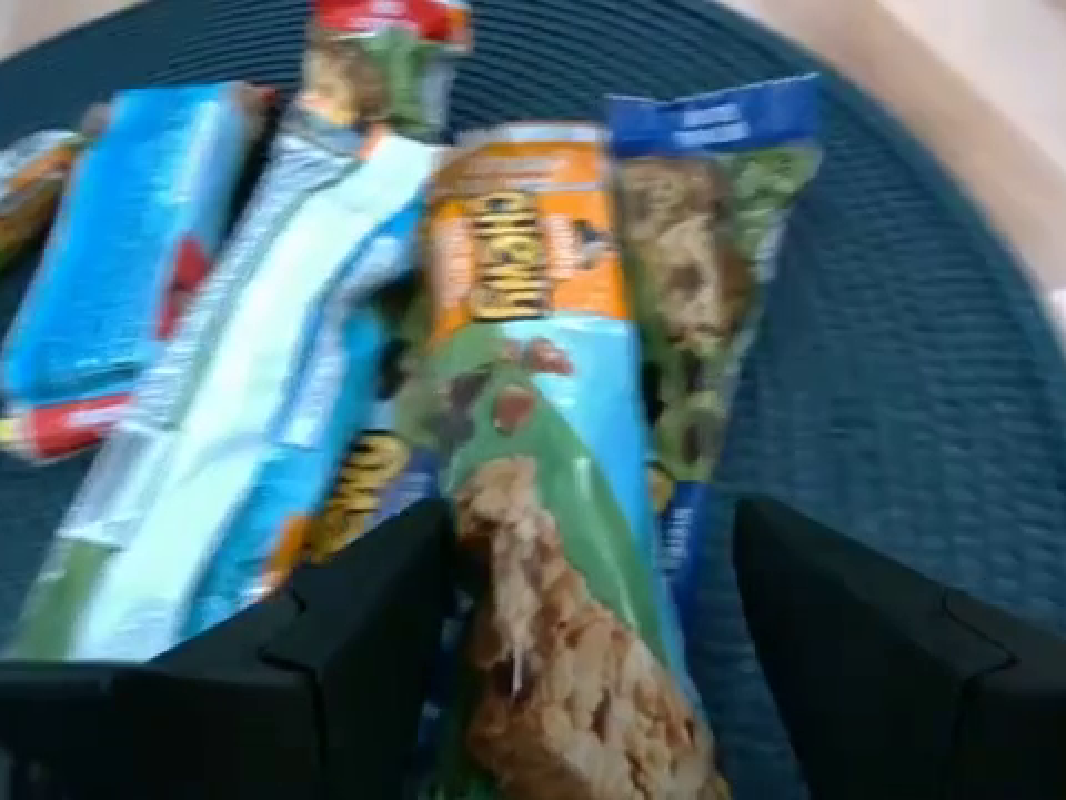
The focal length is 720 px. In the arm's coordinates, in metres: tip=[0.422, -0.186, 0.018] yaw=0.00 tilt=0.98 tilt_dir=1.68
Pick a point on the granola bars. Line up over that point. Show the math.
Granola bars: pixel (547, 445)
Where the gripper would land: (595, 533)
Offset right in the image ~ -0.005 m
Offset up in the image ~ 0.005 m
Image right, in the arm's axes = (cos(yaw), sin(yaw)) = (cos(0.00), sin(0.00)) = (1.000, 0.000)
Image up, in the arm's axes = (-sin(yaw), cos(yaw)) = (0.000, 1.000)
Move = offset right * image right + offset up * image up = -0.005 * (1.000, 0.000) + 0.005 * (0.000, 1.000) = (-0.005, 0.005) m
New position = tip + move = (0.422, -0.186) + (-0.005, 0.005) = (0.417, -0.181) m
Length of the move = sqrt((-0.005)**2 + 0.005**2) = 0.007 m
Lined up before moving (within 0.02 m)? 0.007 < 0.02, so yes
